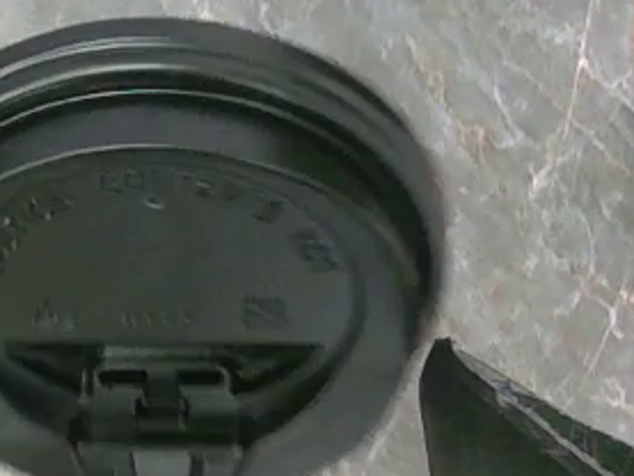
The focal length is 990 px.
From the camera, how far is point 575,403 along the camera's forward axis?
0.373 meters

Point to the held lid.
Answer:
[159, 248]

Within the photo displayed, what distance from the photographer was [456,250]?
353 millimetres

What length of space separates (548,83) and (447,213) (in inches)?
2.28

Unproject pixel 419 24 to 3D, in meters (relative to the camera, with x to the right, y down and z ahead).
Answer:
(0.033, -0.072, 0.343)

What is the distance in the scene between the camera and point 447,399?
14.0cm

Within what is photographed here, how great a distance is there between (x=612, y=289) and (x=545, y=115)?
68mm

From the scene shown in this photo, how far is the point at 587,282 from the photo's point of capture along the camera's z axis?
37.0 cm

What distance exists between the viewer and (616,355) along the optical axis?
37.6 cm

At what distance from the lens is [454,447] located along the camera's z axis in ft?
0.447

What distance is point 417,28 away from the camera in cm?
34.3

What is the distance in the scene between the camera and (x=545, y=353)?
14.47 inches

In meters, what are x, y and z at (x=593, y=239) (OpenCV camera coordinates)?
(0.097, 0.001, 0.370)
